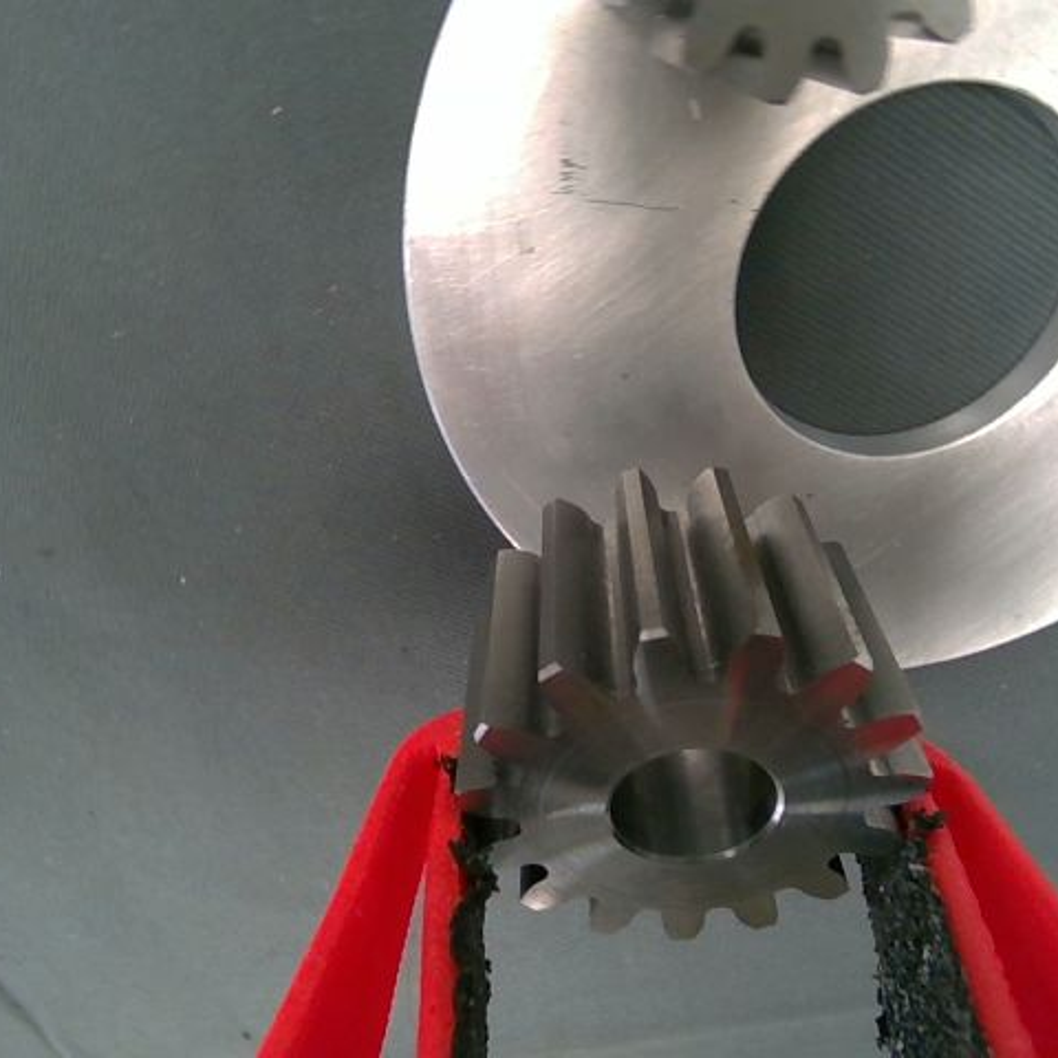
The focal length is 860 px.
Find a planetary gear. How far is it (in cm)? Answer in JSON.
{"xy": [693, 721], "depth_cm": 7.1}
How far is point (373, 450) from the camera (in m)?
0.128
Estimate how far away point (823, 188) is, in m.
0.111
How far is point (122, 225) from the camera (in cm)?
10.9
